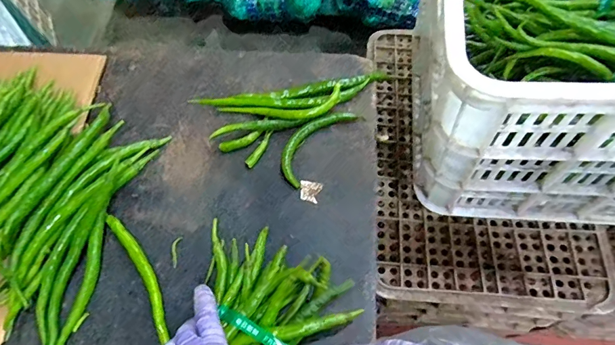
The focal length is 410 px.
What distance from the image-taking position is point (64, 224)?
495 mm

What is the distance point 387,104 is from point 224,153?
0.419m

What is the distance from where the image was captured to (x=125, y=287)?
1.582 ft

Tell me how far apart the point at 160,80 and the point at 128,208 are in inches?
7.86

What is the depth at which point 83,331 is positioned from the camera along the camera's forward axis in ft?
1.525

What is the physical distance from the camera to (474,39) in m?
0.626

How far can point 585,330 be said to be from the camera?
0.835 m

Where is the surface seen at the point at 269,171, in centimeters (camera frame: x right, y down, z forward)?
(-5.1, -0.1, 54.1)

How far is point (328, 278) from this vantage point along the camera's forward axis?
0.459 m

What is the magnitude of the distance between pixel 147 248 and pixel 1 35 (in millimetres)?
507

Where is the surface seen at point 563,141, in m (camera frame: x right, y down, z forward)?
(0.271, -0.033, 0.431)

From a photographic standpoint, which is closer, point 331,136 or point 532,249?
point 331,136

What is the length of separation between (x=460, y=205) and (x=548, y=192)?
128mm

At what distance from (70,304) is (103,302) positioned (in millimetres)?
38

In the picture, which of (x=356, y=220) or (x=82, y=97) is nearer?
(x=356, y=220)

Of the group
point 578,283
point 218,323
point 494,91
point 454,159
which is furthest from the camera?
point 578,283

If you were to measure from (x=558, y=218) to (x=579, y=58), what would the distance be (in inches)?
10.49

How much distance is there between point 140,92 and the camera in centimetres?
60.3

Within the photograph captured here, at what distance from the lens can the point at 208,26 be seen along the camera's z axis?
5.754 feet

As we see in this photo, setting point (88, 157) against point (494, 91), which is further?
point (88, 157)

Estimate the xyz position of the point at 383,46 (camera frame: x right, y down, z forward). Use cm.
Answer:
(16.9, -28.1, 90.8)

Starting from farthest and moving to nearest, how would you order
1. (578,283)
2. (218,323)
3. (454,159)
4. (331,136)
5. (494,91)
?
(578,283) > (331,136) > (454,159) > (218,323) > (494,91)

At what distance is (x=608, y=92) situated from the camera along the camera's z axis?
1.114 feet
